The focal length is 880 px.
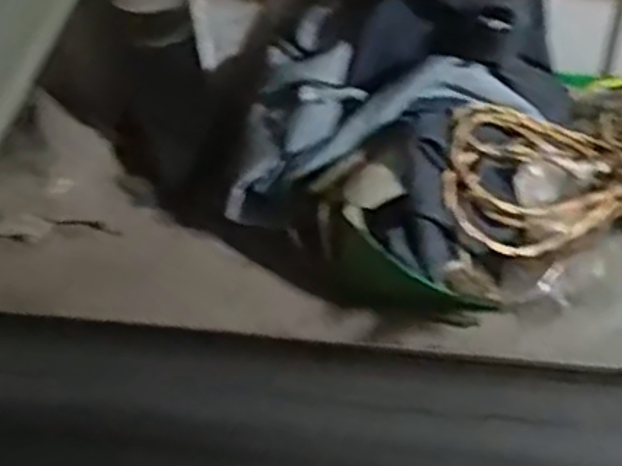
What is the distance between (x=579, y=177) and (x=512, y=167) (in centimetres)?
6.4

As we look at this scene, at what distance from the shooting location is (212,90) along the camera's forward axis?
3.047ft

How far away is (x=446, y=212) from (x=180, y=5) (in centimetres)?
30.3

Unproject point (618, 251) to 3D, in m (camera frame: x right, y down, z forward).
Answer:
(0.224, 0.013, 0.631)

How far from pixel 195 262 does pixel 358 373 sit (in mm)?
215

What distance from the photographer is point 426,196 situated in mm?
699

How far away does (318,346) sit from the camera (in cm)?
80.8

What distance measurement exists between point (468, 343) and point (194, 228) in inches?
12.29

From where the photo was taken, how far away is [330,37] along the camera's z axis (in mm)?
809

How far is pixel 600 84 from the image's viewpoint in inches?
31.48

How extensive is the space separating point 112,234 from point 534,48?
472 mm

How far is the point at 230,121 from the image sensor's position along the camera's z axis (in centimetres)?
89.3

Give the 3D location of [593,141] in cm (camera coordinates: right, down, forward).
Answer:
(25.2, -8.2, 76.7)

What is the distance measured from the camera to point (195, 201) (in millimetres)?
920

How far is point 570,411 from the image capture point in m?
0.754

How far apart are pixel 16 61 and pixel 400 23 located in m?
0.396

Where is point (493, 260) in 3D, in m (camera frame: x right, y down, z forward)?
(0.151, 0.022, 0.721)

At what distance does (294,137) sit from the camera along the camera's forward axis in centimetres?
77.8
